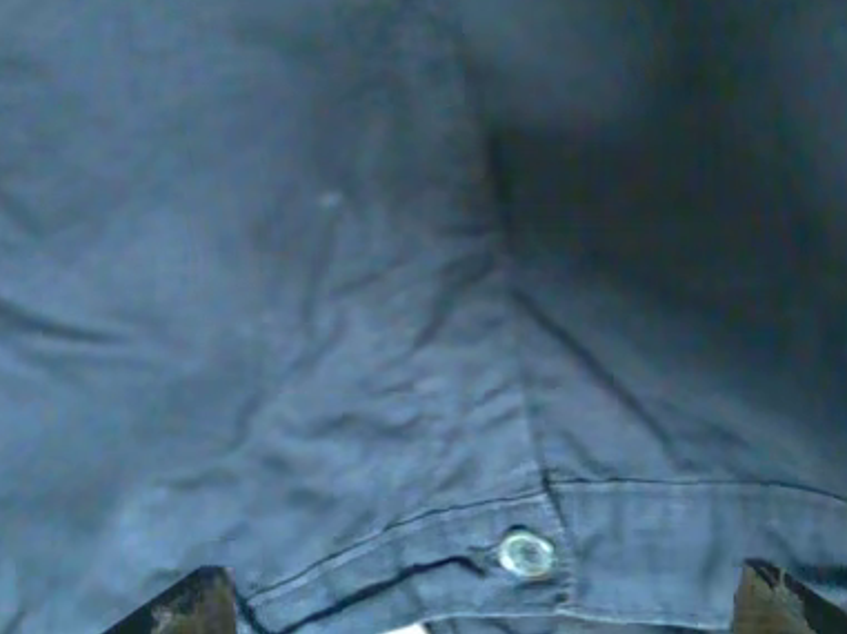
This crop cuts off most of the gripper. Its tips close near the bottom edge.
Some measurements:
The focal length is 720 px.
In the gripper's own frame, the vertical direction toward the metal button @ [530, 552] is down.
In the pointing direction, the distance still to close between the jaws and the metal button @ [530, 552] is 111 millimetres.
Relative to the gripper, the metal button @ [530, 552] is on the right.
